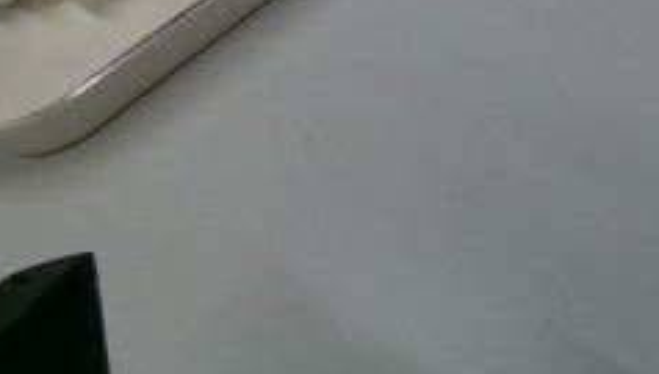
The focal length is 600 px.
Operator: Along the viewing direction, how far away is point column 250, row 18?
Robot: 0.204 metres
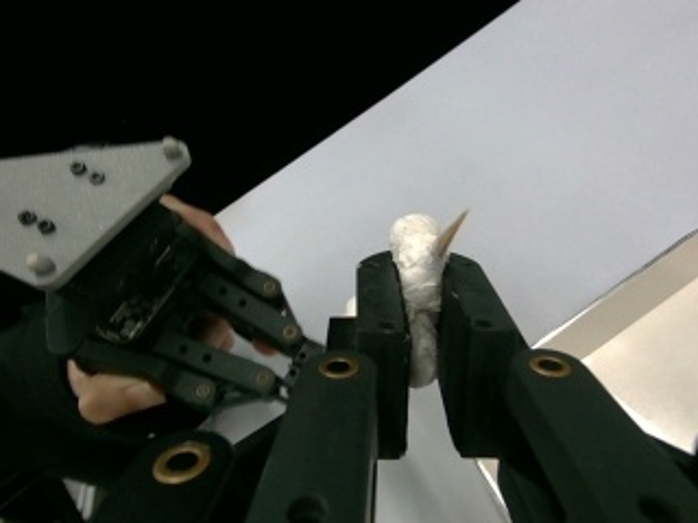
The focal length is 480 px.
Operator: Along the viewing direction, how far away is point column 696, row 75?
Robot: 0.266 metres
